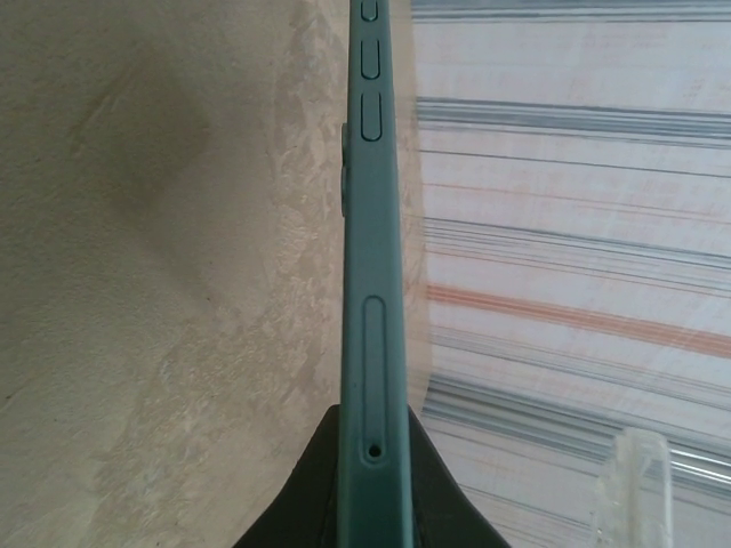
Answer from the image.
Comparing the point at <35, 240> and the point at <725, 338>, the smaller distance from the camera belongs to the point at <35, 240>.
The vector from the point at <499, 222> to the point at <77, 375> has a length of 0.393 metres.
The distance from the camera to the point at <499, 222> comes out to 0.433 metres.
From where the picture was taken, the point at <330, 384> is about 0.275 metres away.
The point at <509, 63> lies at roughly 0.306 metres from the camera.
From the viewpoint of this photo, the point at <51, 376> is 0.097 metres away.
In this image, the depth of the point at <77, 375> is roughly 0.103 metres.
